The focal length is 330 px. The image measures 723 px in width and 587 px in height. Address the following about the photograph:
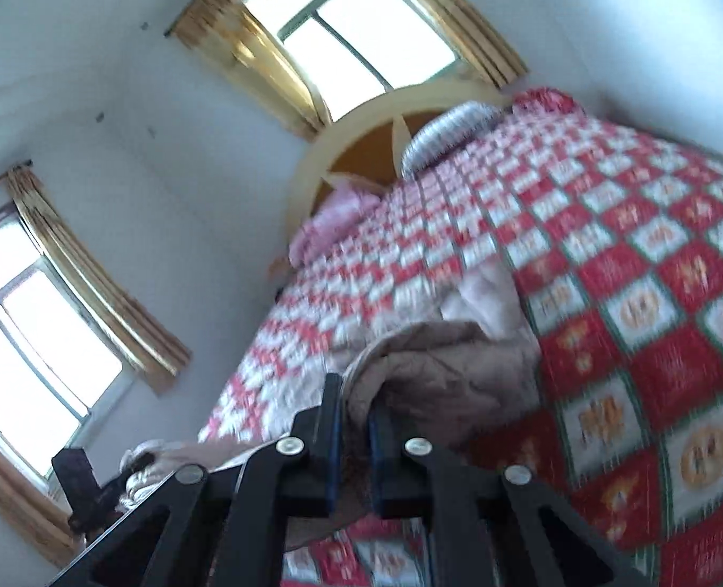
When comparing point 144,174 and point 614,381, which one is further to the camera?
point 144,174

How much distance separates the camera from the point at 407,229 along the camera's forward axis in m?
1.01

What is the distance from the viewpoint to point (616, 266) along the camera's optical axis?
1.059 feet

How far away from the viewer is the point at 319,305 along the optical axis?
104.5 centimetres

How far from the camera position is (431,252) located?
0.76 m

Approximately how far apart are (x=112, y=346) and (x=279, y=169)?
1.53 metres

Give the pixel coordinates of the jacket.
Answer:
(439, 359)

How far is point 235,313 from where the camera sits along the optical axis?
221.5 centimetres

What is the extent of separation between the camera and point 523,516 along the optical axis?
0.05m

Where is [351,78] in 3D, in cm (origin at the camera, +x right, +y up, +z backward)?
(-4.4, 129.9, -166.0)

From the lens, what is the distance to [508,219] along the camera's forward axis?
618mm

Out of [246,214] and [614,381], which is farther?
[246,214]

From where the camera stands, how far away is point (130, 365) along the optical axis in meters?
1.51

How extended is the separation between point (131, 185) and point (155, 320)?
1.16 m

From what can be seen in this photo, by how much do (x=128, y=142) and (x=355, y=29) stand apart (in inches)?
76.12

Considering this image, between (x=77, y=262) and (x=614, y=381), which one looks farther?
(x=77, y=262)

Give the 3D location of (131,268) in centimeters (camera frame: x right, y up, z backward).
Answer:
(-145.8, 17.0, -170.3)

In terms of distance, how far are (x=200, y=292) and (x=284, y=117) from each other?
1282mm
